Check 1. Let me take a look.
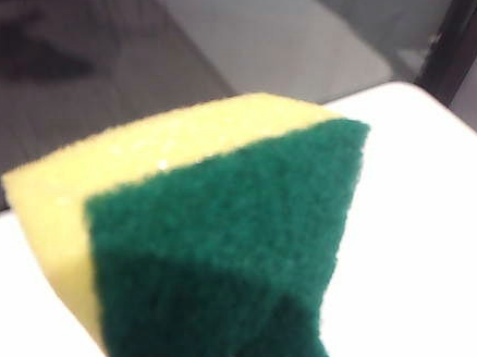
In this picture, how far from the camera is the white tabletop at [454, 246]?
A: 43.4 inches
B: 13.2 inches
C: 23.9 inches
C
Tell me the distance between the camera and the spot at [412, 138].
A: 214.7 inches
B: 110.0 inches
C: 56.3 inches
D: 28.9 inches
D
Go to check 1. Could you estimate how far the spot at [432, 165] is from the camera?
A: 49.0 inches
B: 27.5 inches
B
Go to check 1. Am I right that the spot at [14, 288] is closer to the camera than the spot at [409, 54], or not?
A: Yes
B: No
A
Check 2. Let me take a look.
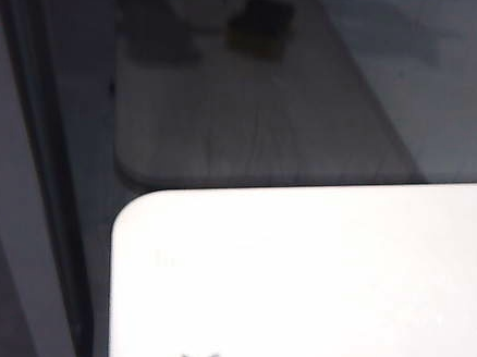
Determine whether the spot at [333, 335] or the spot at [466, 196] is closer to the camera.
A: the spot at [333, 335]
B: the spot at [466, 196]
A
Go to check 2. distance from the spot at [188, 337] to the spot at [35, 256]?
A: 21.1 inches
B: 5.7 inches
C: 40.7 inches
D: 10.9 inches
B
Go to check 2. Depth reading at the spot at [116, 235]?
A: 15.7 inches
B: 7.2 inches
A
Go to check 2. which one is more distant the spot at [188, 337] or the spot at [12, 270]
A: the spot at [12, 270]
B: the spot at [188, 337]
A
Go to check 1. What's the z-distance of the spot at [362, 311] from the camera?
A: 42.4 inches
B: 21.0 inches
B
